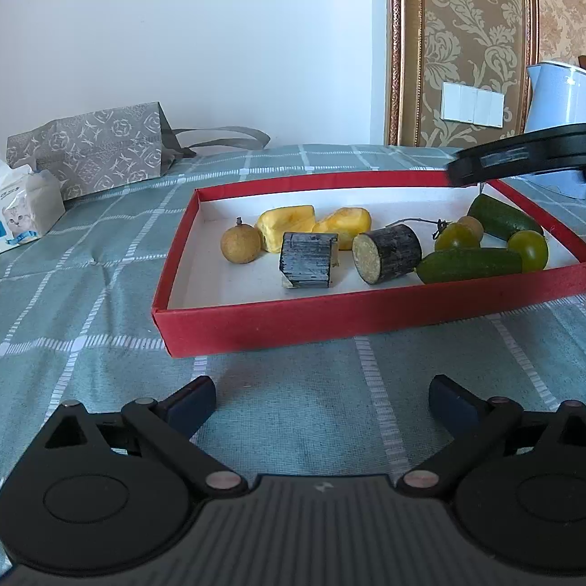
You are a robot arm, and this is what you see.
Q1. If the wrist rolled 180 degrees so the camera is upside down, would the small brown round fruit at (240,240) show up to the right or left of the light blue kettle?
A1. right

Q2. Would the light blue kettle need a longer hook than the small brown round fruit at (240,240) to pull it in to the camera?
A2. yes

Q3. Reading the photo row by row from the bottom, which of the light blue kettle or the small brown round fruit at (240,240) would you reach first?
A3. the small brown round fruit

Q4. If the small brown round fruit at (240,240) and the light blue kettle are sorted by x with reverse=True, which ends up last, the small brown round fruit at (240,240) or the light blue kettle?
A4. the small brown round fruit

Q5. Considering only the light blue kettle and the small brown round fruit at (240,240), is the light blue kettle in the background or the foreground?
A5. the background

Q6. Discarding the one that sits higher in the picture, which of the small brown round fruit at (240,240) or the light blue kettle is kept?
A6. the small brown round fruit

